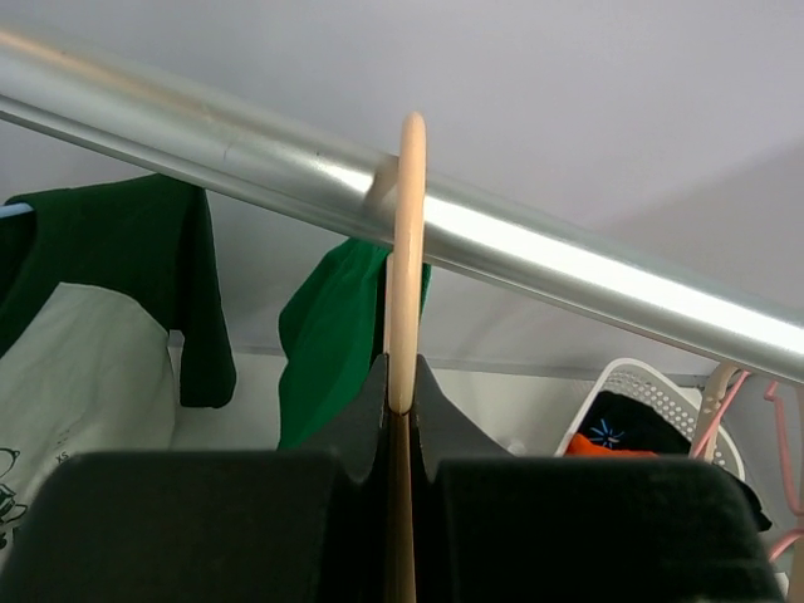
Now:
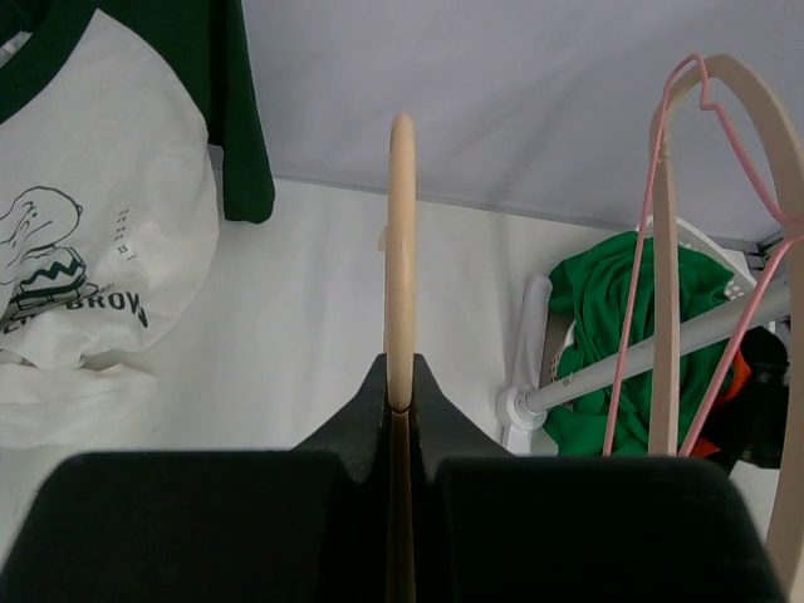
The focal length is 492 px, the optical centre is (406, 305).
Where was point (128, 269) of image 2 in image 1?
hidden
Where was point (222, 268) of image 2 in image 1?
hidden
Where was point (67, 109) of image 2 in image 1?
[14, 375]
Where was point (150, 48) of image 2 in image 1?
[114, 292]
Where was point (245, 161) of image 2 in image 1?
[207, 354]
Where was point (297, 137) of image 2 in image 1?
[260, 315]
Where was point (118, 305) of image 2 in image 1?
hidden
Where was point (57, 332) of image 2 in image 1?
out of view
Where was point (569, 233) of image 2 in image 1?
[535, 385]
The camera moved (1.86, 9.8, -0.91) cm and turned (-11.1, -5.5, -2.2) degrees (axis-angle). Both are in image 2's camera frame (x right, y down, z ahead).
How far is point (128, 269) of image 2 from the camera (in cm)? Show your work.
In image 1: hidden, so can't triangulate
Estimated depth ~ 51.9 cm
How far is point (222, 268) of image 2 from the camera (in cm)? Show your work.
In image 1: hidden, so can't triangulate
Estimated depth ~ 58.2 cm
